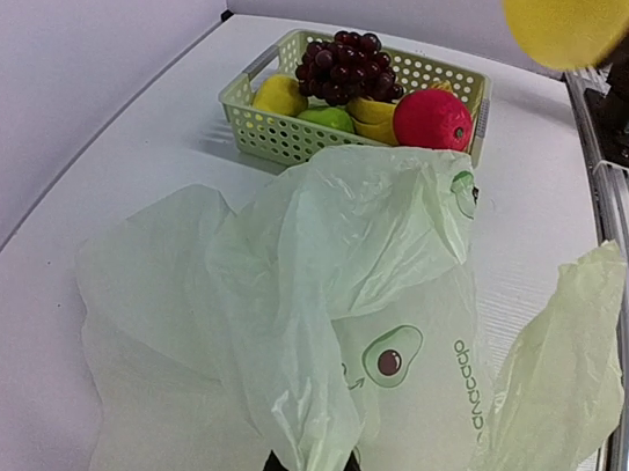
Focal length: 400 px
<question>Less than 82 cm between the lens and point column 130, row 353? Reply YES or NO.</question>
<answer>YES</answer>
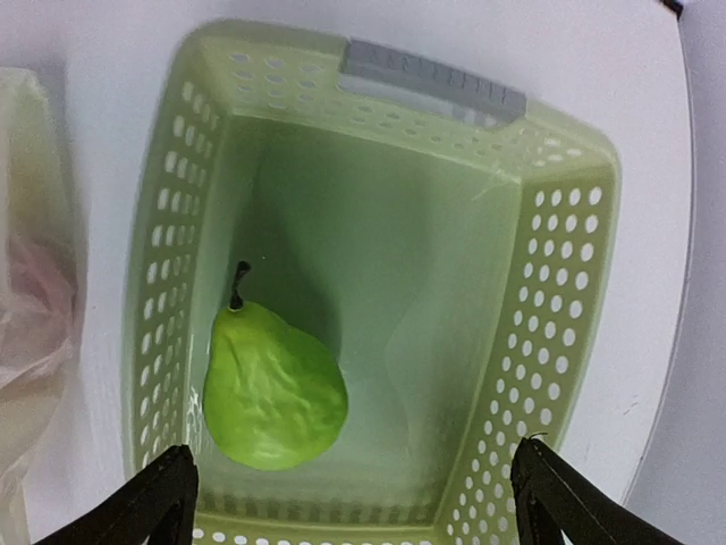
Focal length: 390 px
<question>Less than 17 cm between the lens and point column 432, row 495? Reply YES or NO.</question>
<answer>NO</answer>
